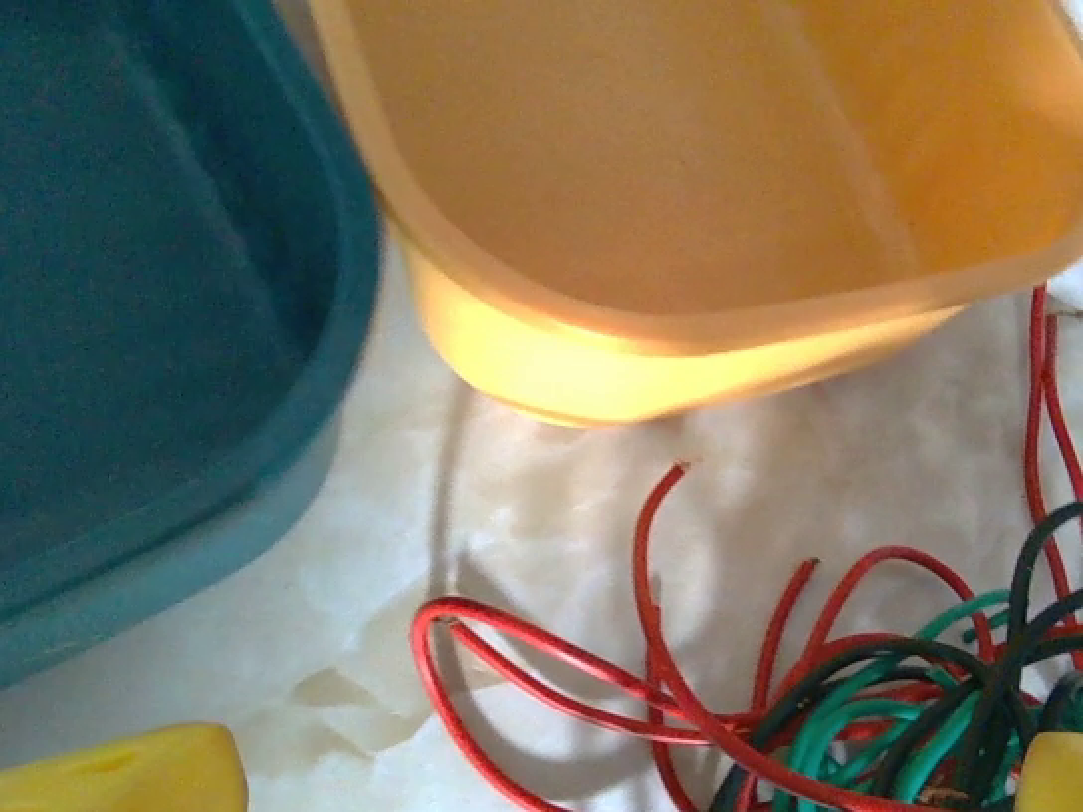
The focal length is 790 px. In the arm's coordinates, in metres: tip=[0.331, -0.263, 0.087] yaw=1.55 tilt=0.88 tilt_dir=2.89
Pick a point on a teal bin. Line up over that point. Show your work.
Teal bin: pixel (192, 233)
Where the gripper would land: (533, 785)
Offset right in the picture ≈ -0.085 m
Offset up in the picture ≈ 0.114 m
Picture right, in the arm's axes = (cos(yaw), sin(yaw)) = (cos(1.55), sin(1.55)) = (0.021, 1.000)
Picture up, in the arm's axes = (-sin(yaw), cos(yaw)) = (-1.000, 0.021)
Move = offset right × picture right + offset up × picture up = -0.085 × (0.021, 1.000) + 0.114 × (-1.000, 0.021) = (-0.116, -0.083) m
Goal = tip + move = (0.331, -0.263) + (-0.116, -0.083) = (0.215, -0.346) m
Distance to move = √((-0.116)² + (-0.083)²) = 0.143 m
Lined up before moving (within 0.02 m)? 0.143 ≥ 0.02, so no
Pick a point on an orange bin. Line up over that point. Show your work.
Orange bin: pixel (665, 207)
Where the gripper would land: (533, 785)
Offset right in the picture ≈ 0.027 m
Offset up in the picture ≈ 0.146 m
Picture right, in the arm's axes = (cos(yaw), sin(yaw)) = (cos(1.55), sin(1.55)) = (0.021, 1.000)
Picture up, in the arm's axes = (-sin(yaw), cos(yaw)) = (-1.000, 0.021)
Move = offset right × picture right + offset up × picture up = 0.027 × (0.021, 1.000) + 0.146 × (-1.000, 0.021) = (-0.145, 0.030) m
Goal = tip + move = (0.331, -0.263) + (-0.145, 0.030) = (0.186, -0.233) m
Distance to move = √((-0.145)² + 0.030²) = 0.148 m
Lined up before moving (within 0.02 m)? 0.148 ≥ 0.02, so no
